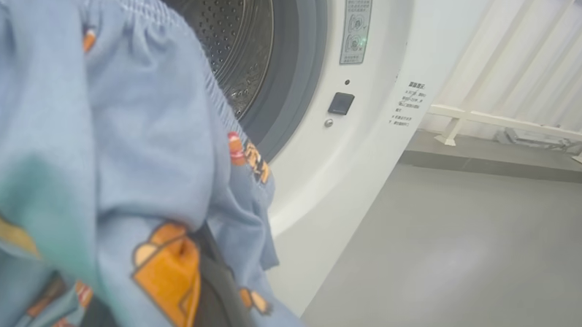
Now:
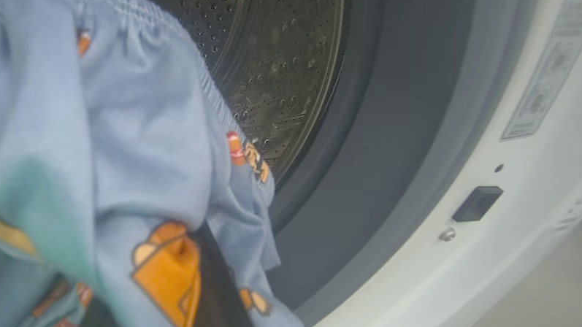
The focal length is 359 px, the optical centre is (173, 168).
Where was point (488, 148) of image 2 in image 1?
[334, 69]
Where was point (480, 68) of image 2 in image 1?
[308, 25]
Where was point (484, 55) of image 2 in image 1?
[308, 19]
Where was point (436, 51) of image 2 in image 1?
[294, 19]
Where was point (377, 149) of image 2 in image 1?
[285, 73]
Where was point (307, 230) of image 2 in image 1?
[258, 126]
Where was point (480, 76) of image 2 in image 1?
[309, 28]
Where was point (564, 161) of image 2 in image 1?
[385, 80]
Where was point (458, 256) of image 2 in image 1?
[343, 141]
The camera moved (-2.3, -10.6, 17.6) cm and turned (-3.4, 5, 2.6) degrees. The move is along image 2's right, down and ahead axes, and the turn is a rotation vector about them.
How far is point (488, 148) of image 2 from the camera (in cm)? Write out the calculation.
In image 1: (334, 69)
Lens distortion: too large to triangulate
Depth ≈ 14.8 cm
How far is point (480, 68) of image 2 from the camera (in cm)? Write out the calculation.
In image 1: (308, 25)
Lens distortion: too large to triangulate
Depth ≈ 11.5 cm
